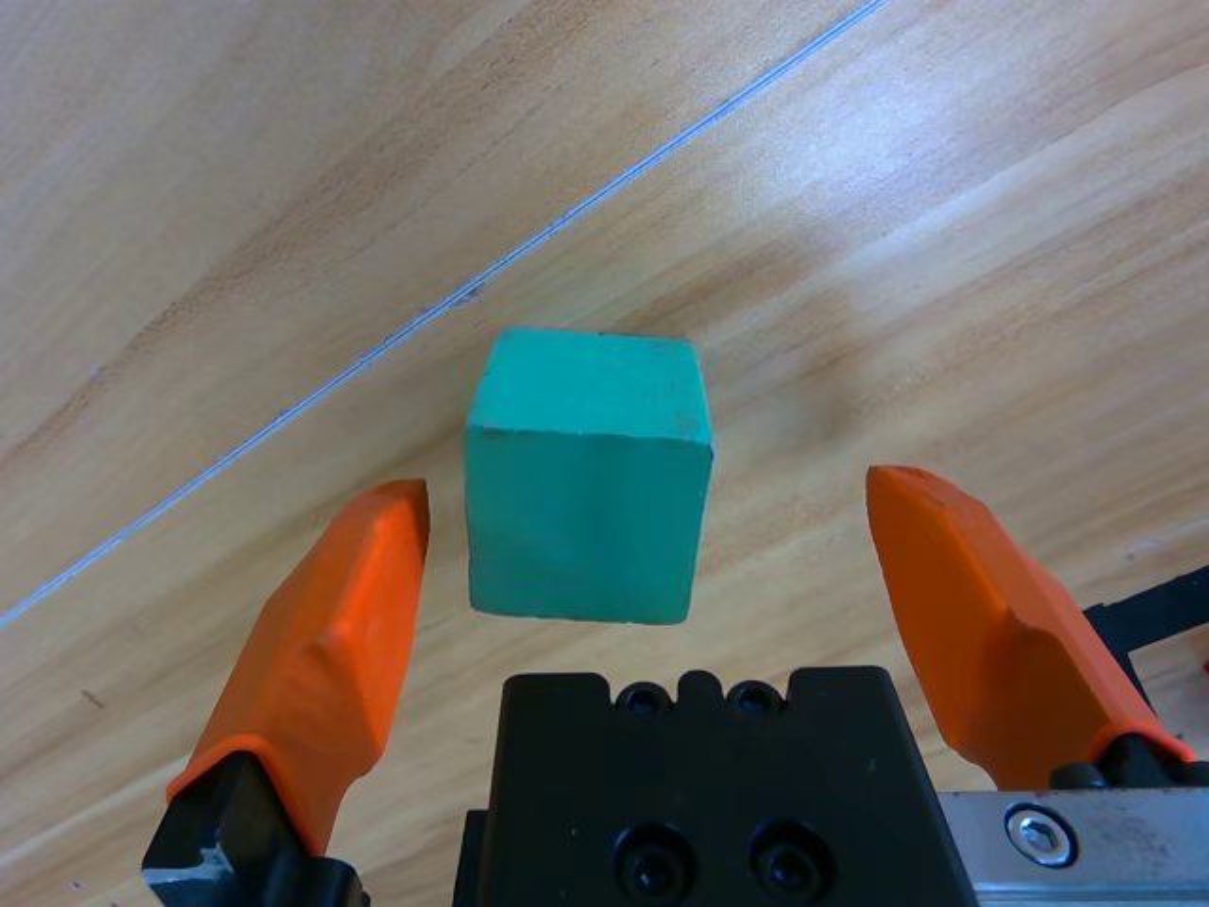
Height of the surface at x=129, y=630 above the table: 0.0 centimeters
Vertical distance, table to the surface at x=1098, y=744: 8.9 centimeters
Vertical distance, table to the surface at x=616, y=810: 10.3 centimeters
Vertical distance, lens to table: 14.1 centimeters
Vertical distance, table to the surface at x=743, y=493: 0.0 centimeters
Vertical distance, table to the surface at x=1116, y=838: 10.3 centimeters
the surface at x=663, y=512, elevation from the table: 4.1 centimeters
